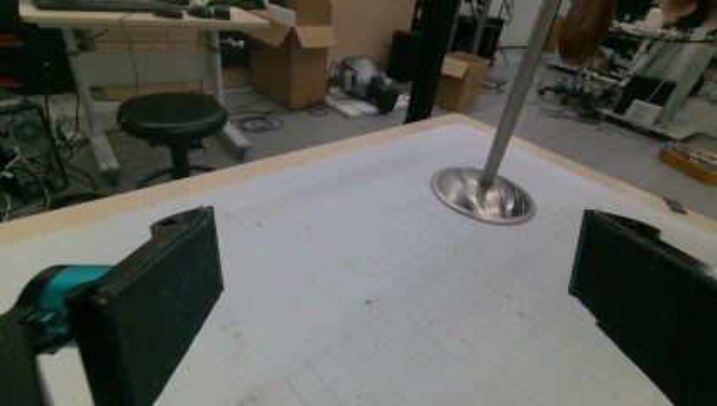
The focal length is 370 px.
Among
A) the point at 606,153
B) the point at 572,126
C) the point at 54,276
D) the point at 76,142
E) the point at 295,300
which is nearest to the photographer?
the point at 54,276

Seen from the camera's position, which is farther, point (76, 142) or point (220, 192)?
point (76, 142)

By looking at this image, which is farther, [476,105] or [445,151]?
[476,105]

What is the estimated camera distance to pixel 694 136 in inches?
123.66

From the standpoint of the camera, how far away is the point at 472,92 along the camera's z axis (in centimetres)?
293.5

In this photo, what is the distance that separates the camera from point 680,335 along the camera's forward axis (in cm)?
6.3

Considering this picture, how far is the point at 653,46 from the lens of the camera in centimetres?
305.3

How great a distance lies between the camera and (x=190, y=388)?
25.3 centimetres

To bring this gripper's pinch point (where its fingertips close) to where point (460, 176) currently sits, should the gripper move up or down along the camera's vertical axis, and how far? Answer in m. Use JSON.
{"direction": "up", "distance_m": 0.047}

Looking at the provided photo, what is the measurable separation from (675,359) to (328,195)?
1.399ft

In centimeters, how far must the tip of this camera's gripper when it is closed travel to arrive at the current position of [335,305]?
23.4

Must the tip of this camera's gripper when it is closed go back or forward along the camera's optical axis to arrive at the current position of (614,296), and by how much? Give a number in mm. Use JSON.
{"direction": "back", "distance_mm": 36}

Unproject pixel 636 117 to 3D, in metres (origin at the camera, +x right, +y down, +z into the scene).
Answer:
(2.279, -0.701, 2.987)

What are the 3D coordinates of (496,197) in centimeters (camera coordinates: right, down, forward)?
(19.2, -0.8, 51.4)

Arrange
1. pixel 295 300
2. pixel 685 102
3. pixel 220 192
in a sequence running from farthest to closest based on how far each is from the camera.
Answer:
pixel 685 102 > pixel 220 192 > pixel 295 300

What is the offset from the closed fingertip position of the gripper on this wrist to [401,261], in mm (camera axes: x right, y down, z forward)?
(36, 54, 276)

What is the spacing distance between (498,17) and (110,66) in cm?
338.0

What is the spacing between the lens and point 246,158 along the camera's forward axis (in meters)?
1.841

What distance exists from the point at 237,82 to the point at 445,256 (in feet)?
8.513

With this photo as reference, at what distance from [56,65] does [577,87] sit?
4.047 meters

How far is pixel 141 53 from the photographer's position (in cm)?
169.9

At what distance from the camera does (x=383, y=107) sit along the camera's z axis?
101.64 inches

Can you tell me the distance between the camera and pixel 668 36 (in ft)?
9.642

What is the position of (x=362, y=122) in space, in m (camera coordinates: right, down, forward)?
(0.025, -0.532, 2.438)

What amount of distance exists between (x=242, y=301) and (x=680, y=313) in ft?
1.012

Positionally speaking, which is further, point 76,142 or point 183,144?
point 76,142

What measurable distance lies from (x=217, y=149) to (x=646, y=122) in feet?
10.669
